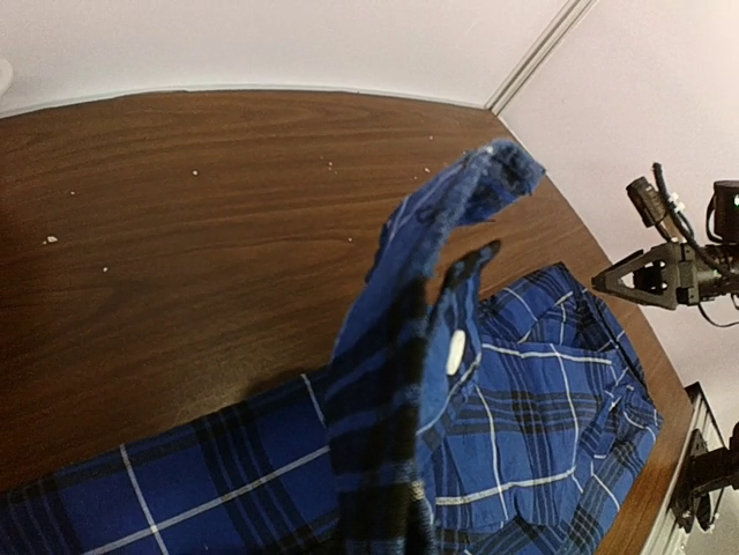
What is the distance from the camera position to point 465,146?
1.837ft

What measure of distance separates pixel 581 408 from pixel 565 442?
4.6cm

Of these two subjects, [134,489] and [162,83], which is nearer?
[134,489]

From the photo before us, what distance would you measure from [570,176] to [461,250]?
1.416ft

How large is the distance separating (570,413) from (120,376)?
353 millimetres

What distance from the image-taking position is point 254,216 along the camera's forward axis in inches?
12.35

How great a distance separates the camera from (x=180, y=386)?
0.22 m

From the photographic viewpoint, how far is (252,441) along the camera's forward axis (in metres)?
0.21

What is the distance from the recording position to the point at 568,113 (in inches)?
25.47

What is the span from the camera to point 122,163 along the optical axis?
0.911 feet

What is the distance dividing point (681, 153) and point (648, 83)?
13.8 cm

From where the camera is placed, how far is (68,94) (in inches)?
11.17

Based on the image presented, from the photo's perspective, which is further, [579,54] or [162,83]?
[579,54]

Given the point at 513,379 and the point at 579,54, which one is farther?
the point at 579,54

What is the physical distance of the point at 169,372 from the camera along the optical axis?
0.22 m

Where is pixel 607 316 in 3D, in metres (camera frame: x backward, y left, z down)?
(-0.463, -0.310, 0.037)

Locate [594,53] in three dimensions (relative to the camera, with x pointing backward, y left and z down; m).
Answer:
(-0.568, -0.408, -0.446)

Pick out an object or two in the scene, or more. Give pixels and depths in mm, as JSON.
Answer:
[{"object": "blue plaid shirt", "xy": [543, 394], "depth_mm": 306}]
